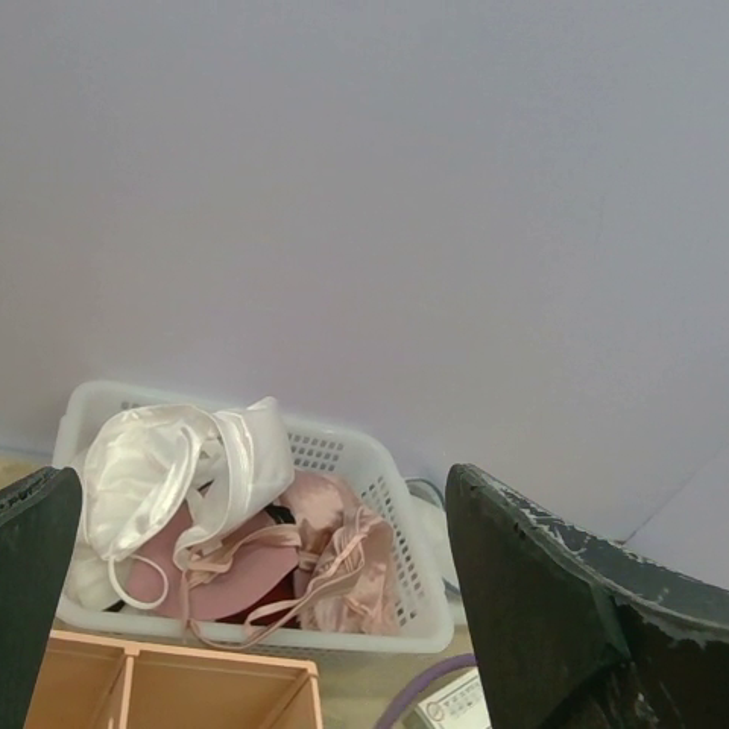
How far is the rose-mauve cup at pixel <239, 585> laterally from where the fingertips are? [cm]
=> Left: 3.5 centimeters
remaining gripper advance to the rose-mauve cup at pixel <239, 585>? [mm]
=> ~133 millimeters
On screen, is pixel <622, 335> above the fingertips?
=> Yes
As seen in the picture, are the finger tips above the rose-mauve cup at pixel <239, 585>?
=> Yes
